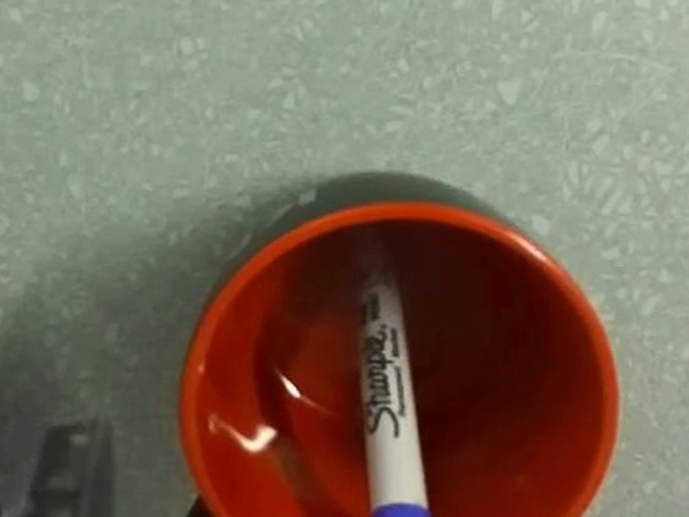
Subtracting the depth of the pen at <398, 485> from that of the table at <56, 15> gives 5.2 cm.
Along the camera's viewing axis, pixel <113, 2> is 31.1 cm out.
Along the camera's viewing axis, pixel <341, 269> is 31.8 cm out.
